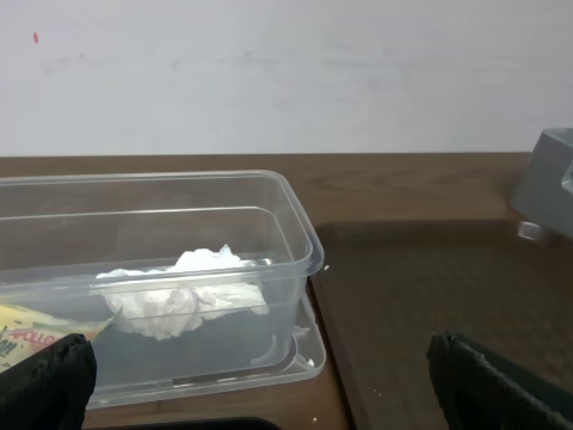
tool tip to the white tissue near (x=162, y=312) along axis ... 4 in.
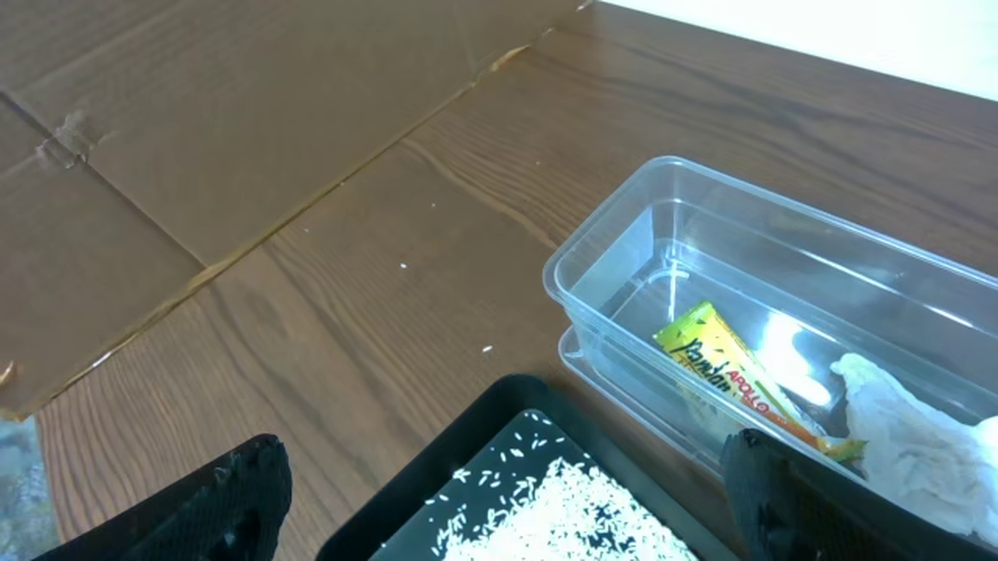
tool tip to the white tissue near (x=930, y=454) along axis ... 5 in.
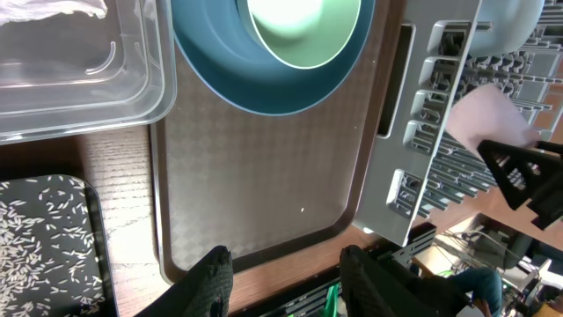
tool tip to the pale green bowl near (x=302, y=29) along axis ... 10 in.
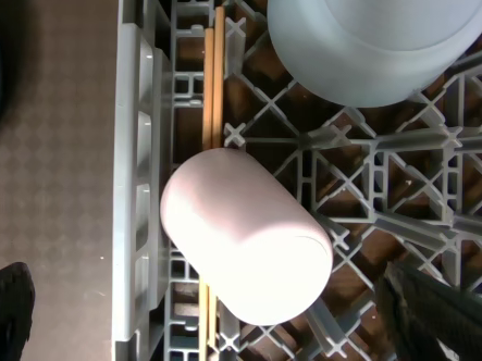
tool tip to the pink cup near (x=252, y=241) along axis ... 2 in.
